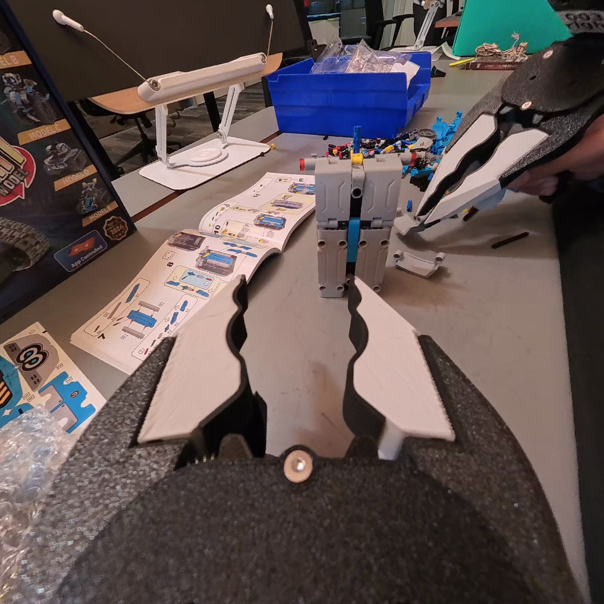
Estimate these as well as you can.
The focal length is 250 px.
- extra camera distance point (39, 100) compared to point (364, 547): 185 mm
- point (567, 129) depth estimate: 187 mm
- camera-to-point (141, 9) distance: 304 mm
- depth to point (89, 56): 282 mm
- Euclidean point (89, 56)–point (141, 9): 91 mm
